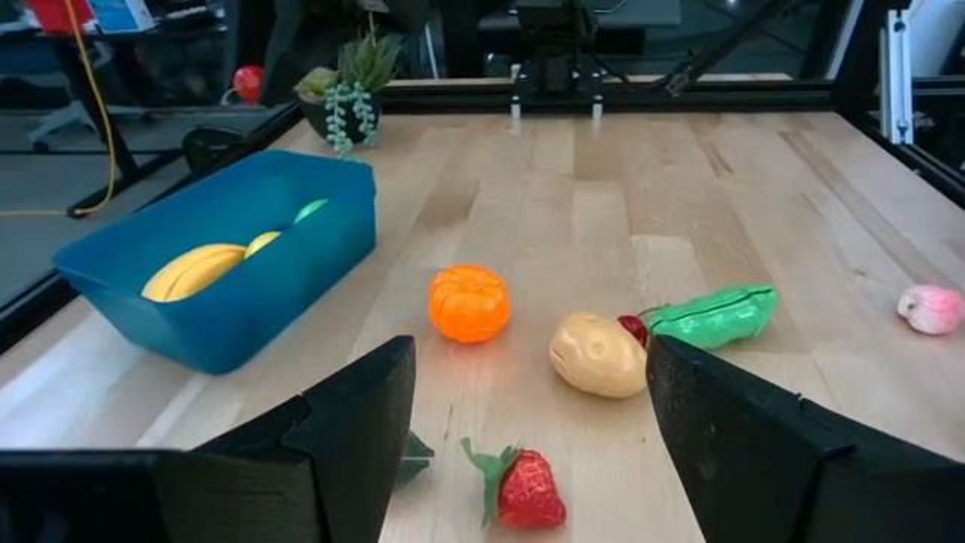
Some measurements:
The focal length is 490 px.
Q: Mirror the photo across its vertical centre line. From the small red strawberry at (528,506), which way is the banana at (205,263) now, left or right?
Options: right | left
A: right
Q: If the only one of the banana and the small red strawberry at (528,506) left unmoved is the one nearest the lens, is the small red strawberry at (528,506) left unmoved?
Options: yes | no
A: yes
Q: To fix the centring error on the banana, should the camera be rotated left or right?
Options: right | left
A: left
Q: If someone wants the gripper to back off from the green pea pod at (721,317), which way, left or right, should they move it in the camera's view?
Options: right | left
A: left
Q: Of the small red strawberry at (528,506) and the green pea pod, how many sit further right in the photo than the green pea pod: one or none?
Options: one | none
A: none
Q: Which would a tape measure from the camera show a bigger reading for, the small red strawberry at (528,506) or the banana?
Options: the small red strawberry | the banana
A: the banana
